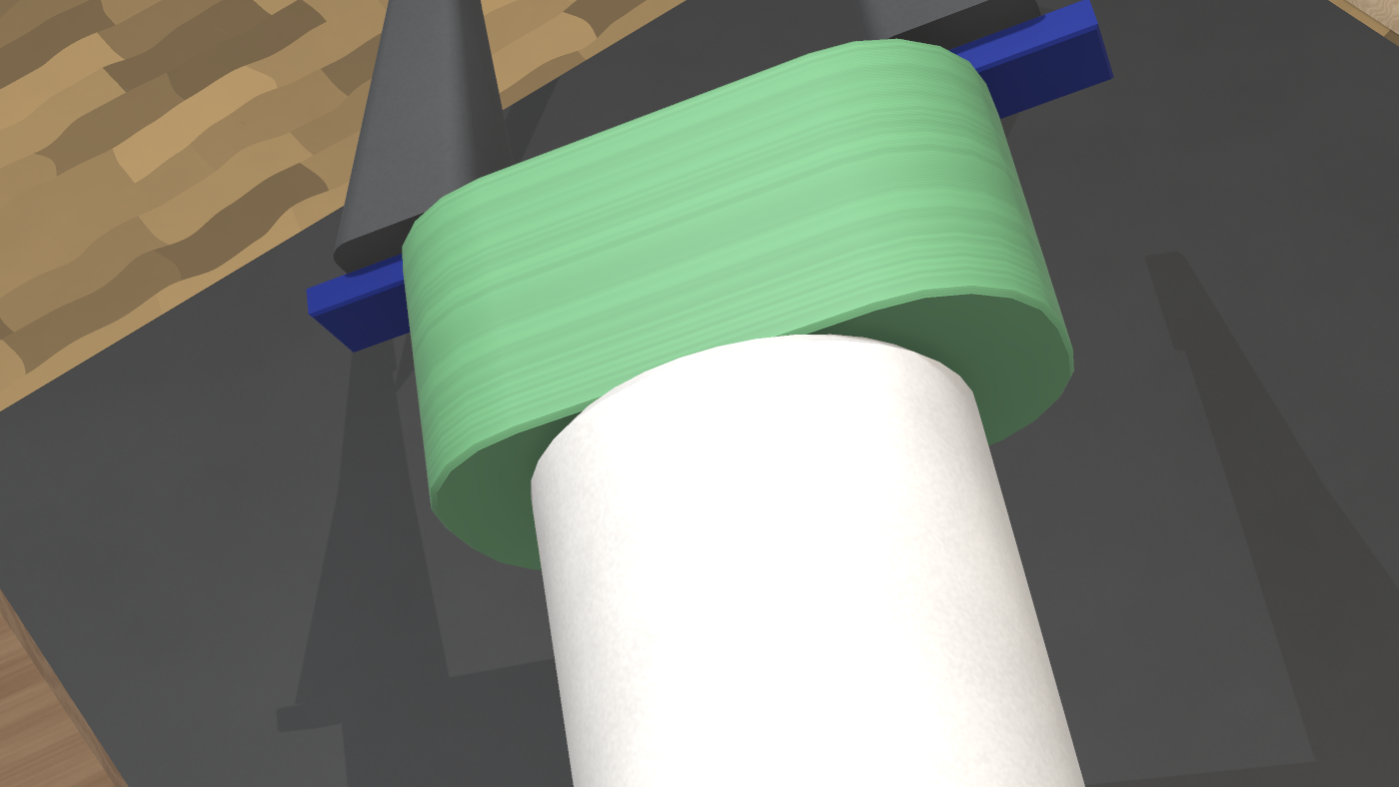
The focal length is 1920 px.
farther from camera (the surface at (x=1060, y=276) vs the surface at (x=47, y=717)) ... the surface at (x=1060, y=276)
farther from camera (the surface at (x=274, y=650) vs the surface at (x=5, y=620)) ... the surface at (x=274, y=650)
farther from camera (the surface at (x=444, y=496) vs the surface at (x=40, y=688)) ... the surface at (x=40, y=688)
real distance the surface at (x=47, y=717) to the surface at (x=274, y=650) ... 11.9 cm
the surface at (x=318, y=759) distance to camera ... 48.7 cm
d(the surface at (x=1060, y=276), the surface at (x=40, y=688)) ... 32.0 cm
